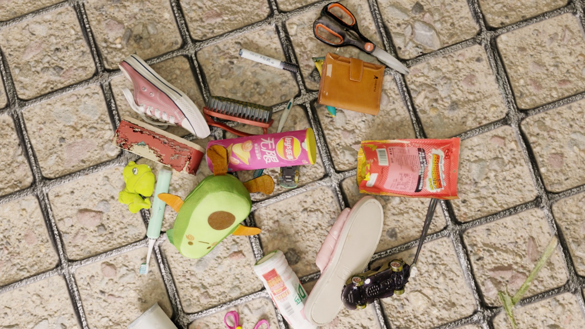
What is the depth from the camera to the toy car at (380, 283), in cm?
83.0
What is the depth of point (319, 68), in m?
0.860
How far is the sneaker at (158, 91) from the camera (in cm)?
84.6
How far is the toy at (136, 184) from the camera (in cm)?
87.8
